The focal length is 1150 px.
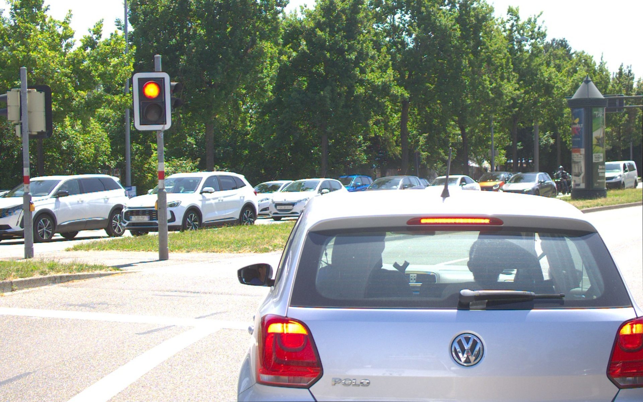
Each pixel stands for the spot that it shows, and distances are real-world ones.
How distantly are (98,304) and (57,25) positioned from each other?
25.4 meters

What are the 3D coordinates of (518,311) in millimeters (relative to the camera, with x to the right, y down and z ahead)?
(686, 389, 3941)

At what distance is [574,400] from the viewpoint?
3.98 metres

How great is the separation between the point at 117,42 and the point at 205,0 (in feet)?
22.0

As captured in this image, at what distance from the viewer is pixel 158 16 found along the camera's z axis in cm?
4525

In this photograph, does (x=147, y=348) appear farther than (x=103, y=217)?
No

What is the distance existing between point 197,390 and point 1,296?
6.96 m

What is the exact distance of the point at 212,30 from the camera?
48146 millimetres

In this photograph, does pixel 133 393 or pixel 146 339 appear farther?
pixel 146 339

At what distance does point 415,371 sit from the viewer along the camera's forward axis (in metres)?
3.91

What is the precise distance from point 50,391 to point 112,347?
6.57ft

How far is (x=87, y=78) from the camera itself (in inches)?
1524

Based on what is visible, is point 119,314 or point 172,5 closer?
point 119,314

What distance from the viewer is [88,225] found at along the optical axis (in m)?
28.9

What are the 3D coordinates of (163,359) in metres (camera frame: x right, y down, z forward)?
(-1.29, 1.35, 9.56)

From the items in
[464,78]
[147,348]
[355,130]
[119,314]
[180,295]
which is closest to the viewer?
[147,348]

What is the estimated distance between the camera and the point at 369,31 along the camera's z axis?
181 feet

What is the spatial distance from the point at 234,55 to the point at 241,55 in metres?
0.29

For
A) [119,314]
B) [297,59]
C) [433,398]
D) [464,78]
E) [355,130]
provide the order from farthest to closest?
1. [355,130]
2. [464,78]
3. [297,59]
4. [119,314]
5. [433,398]

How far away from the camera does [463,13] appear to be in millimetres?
58561

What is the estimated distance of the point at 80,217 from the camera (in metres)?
28.5

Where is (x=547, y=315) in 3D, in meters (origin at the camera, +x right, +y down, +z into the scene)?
(0.78, 0.40, 3.93)

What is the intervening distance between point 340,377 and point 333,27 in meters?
50.6
